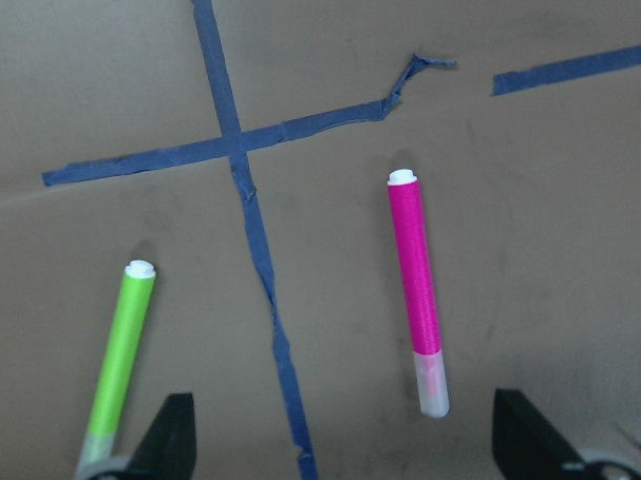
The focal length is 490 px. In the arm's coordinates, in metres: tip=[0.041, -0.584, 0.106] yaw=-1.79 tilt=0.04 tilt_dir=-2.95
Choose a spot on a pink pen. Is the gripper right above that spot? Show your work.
Pink pen: at (402, 185)
Where the gripper would land: (325, 308)
Offset right in the picture ~ 0.038 m
Offset up in the picture ~ 0.067 m
Picture right, in the arm's axes = (cos(yaw), sin(yaw)) = (cos(-1.79), sin(-1.79)) = (-0.217, -0.976)
Picture up, in the arm's axes = (-sin(yaw), cos(yaw)) = (0.976, -0.217)
Move = offset right * picture right + offset up * picture up = 0.038 * (-0.217, -0.976) + 0.067 * (0.976, -0.217) = (0.057, -0.052) m
New position = tip + move = (0.041, -0.584) + (0.057, -0.052) = (0.098, -0.636) m
Length of the move = sqrt(0.057**2 + (-0.052)**2) = 0.077 m
Lined up (within 0.02 m)? 0.077 >= 0.02, so no
